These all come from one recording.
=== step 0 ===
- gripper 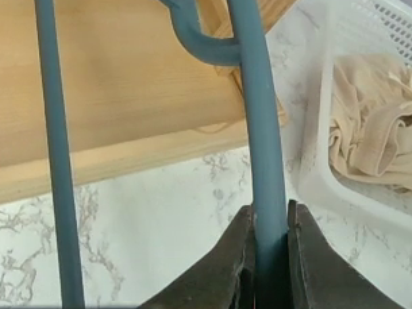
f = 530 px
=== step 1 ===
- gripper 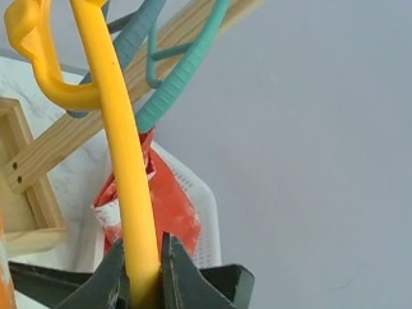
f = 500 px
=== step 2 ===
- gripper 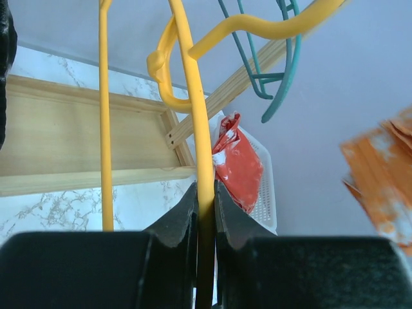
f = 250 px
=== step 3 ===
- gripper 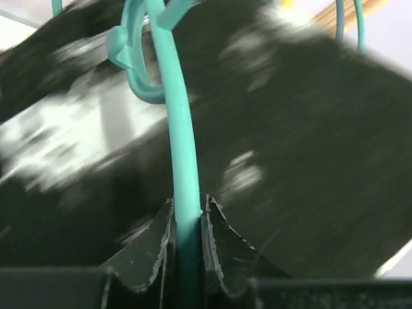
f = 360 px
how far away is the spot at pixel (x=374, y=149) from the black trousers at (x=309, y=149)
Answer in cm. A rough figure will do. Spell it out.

three centimetres

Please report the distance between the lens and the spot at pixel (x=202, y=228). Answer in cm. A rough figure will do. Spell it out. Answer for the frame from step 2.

eleven centimetres

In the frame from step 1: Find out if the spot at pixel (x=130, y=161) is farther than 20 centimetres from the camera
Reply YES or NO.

NO

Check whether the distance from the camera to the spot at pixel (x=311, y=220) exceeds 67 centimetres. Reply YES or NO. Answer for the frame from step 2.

YES

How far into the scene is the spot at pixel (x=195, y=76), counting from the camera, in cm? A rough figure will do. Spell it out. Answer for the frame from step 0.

sixty-five centimetres

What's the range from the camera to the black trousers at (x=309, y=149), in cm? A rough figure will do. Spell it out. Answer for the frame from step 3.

eighteen centimetres

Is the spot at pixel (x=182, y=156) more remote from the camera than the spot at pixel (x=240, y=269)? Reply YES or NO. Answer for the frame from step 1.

YES

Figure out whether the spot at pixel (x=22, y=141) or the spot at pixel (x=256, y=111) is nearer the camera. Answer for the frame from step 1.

the spot at pixel (x=22, y=141)

